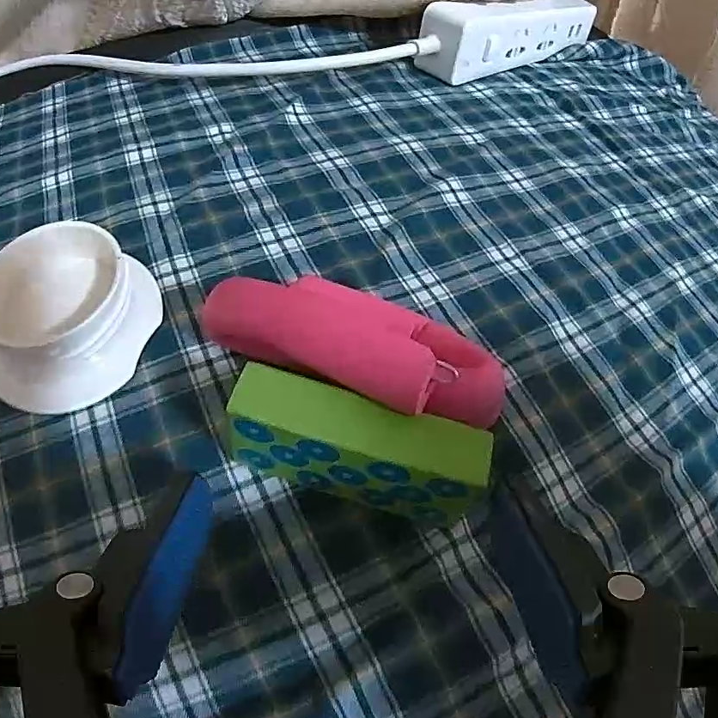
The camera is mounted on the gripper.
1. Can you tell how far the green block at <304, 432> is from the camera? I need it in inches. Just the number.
4.5
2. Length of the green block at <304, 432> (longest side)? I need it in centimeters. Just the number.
6.0
